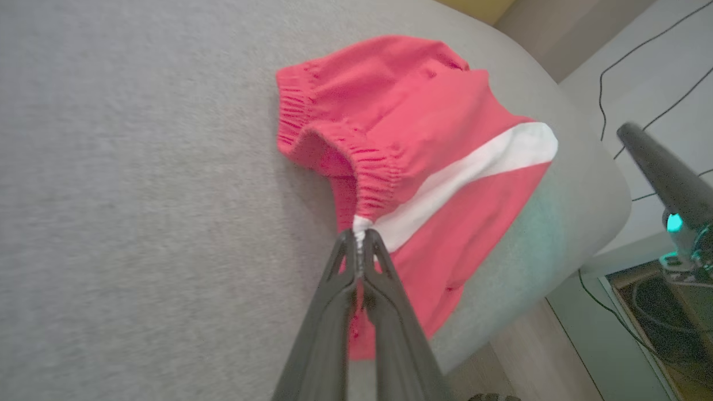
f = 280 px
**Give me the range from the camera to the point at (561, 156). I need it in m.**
Approximately 0.374 m.

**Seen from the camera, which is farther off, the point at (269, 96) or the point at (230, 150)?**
The point at (269, 96).

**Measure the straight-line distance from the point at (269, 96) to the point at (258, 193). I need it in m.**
Approximately 0.073 m.

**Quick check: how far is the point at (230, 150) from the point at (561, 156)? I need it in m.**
Approximately 0.411 m.

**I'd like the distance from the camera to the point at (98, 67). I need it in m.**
Approximately 0.147 m.

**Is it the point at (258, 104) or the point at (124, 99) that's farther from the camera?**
The point at (258, 104).

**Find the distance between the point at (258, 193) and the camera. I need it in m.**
Approximately 0.157 m.

